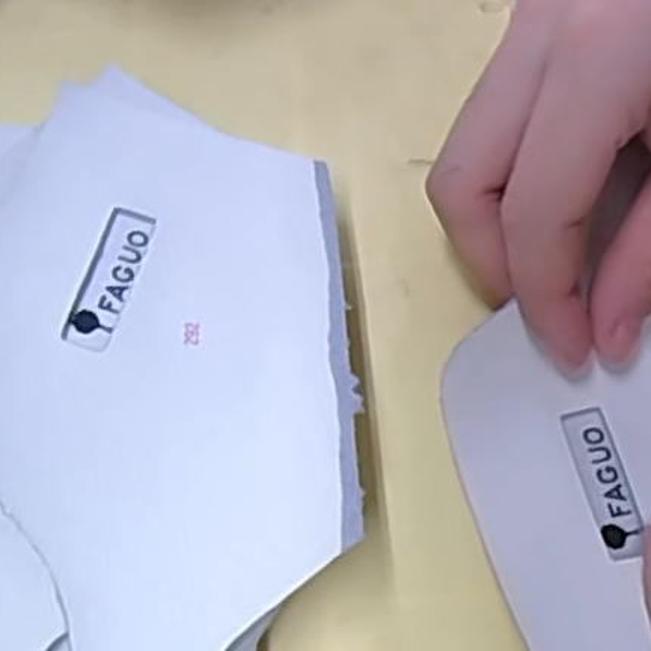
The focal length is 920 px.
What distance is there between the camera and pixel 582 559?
21.7 cm

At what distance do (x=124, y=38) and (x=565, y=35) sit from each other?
0.14 m

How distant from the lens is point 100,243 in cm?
22.0

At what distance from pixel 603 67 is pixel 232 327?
100 mm

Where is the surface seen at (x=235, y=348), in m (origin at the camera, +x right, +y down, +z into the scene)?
(-0.020, 0.004, 0.213)

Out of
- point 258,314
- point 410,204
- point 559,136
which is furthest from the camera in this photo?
point 410,204

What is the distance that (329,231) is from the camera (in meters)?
0.23

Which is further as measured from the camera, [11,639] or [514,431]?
[514,431]

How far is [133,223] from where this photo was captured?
0.22m

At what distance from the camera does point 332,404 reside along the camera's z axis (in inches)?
8.12

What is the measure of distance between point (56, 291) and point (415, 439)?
9.1 centimetres

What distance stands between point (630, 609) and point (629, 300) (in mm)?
67

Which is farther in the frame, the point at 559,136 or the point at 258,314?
the point at 258,314

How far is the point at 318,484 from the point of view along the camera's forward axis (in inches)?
7.86

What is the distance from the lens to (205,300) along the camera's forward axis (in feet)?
0.71

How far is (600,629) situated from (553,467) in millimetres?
37

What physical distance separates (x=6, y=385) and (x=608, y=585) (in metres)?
0.14

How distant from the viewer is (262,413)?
0.21 metres

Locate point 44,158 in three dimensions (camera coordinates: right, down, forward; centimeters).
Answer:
(-6.9, -4.1, 22.5)

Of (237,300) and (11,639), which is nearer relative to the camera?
(11,639)

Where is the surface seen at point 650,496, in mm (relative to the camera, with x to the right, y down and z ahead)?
(76, 39, 223)

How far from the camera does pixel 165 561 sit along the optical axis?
19.5 centimetres

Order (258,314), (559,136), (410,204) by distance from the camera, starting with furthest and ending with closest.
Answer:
(410,204)
(258,314)
(559,136)
